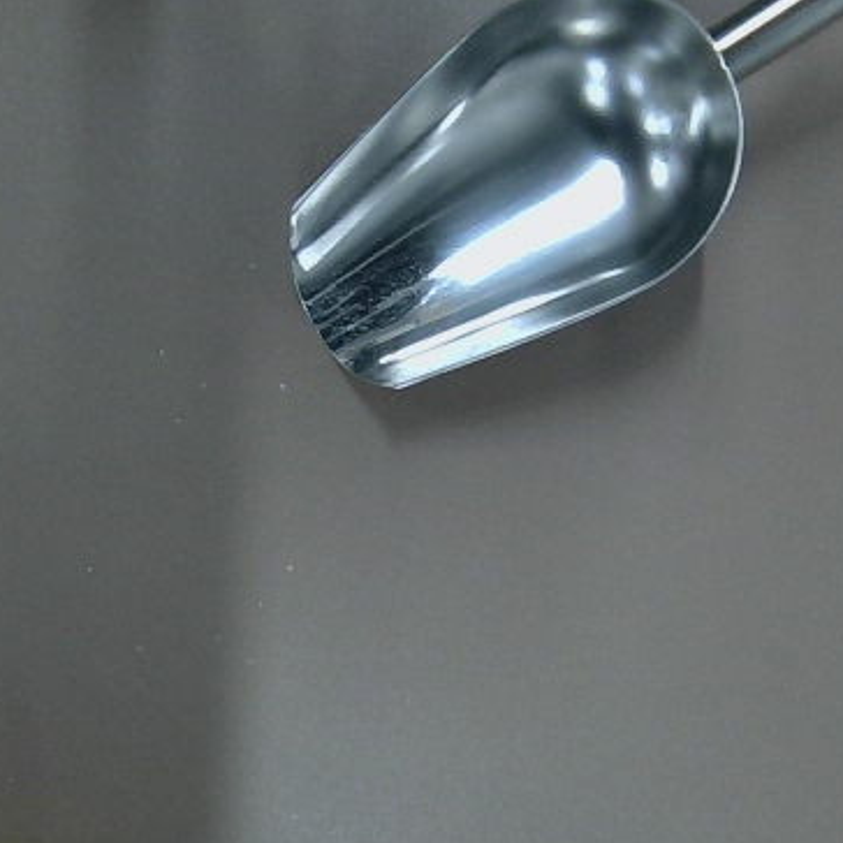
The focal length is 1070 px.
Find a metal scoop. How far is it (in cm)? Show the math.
Position in the image: (556, 167)
Endpoints: (497, 15), (703, 240)
Span in the image = sqrt((703 - 497)^2 + (240 - 15)^2) = 305 px
True span: about 9.6 cm
Distance = focal length * true span / span in the image = 1070 * 9.6 / 305 = 33.7 cm
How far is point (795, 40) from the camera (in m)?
0.327
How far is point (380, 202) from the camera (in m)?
0.351
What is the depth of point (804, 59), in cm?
36.8
